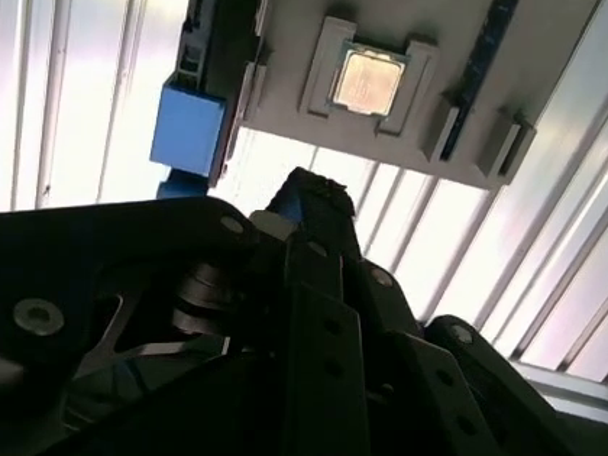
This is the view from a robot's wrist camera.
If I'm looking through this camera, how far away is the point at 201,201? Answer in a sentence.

The point at 201,201 sits about 4.5 inches away.

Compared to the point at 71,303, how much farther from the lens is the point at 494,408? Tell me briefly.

About 1.3 inches.

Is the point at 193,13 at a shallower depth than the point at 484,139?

Yes

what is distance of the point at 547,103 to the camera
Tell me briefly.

13.7 inches or so.

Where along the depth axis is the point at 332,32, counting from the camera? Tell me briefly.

Maybe 12.2 inches.

